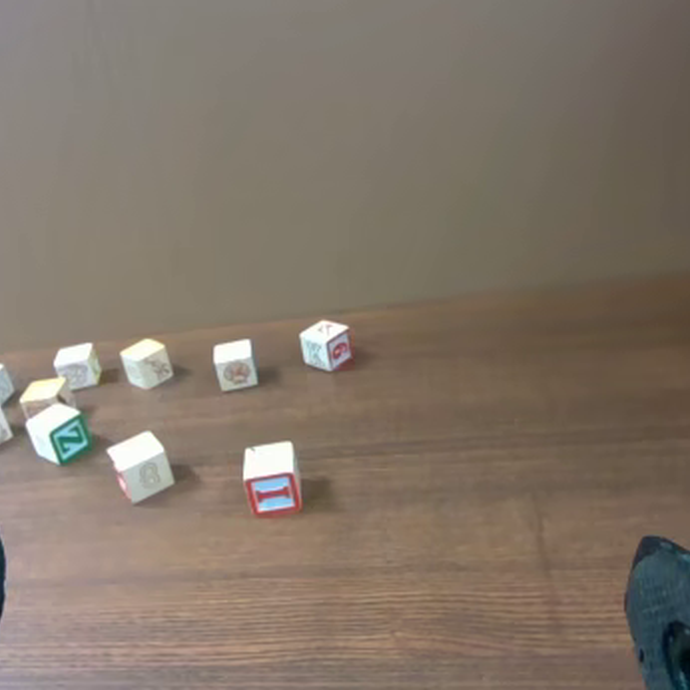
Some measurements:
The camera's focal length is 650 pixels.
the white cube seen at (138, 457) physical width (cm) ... 3.1
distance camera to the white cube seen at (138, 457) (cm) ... 41.0
